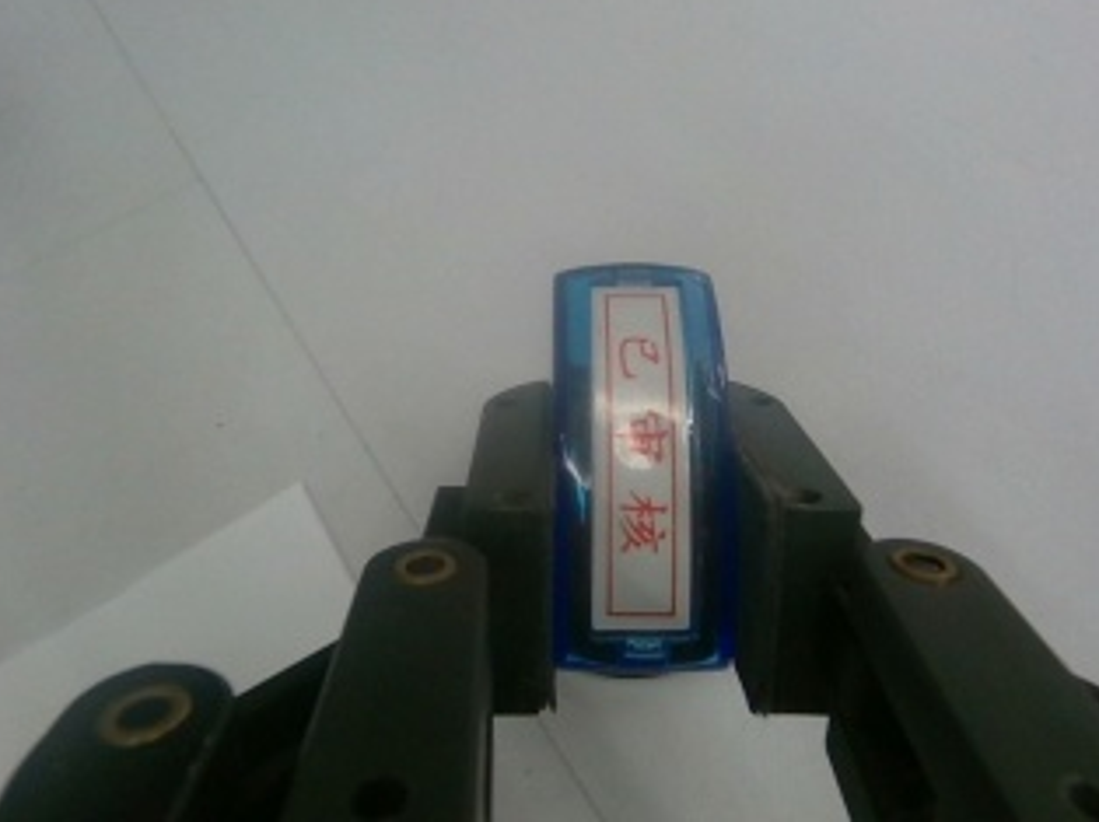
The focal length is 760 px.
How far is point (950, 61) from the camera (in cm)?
23.6
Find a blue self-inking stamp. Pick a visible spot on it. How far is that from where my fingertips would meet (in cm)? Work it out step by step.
Where the fingertips would meet: at (618, 445), depth ~ 11.2 cm
Blue self-inking stamp: at (645, 477), depth ~ 9.0 cm
Ahead = object depth - fingertip depth = 9.0 - 11.2 = -2.2 cm
Right of the fingertips ~ 0.1 cm
Down from the fingertips ~ 0.2 cm
Distance = sqrt(ahead**2 + right**2 + down**2) = sqrt((-2.2)**2 + 0.1**2 + 0.2**2) = 2.2 cm
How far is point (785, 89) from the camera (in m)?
0.232
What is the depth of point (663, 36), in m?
0.243
